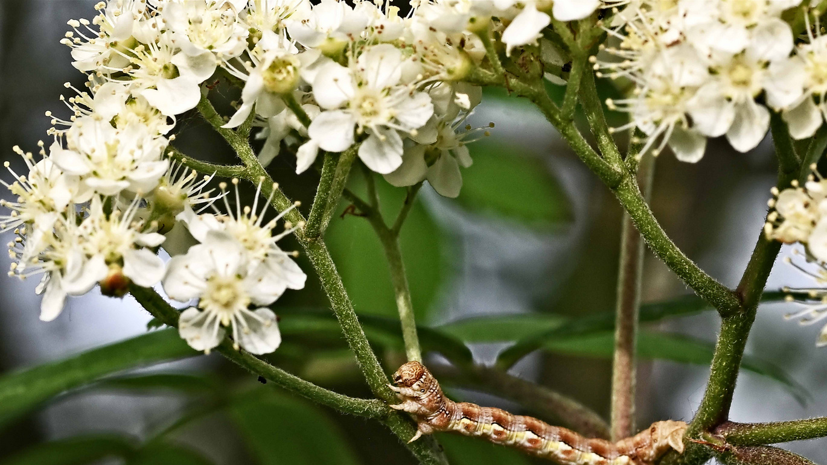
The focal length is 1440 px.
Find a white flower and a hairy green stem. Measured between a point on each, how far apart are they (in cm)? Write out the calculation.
White flower: pixel (366, 109), depth: about 11.1 cm
Hairy green stem: pixel (627, 318), depth: about 13.9 cm
Offset in the image plane: about 2.8 cm
Depth offset = 13.9 - 11.1 = 2.8 cm
Straight-line distance = sqrt(offset in the image plane^2 + depth offset^2) = sqrt(2.8^2 + 2.8^2) = 4.0 cm
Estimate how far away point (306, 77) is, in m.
0.112
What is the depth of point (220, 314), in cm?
10.7
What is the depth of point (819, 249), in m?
0.100
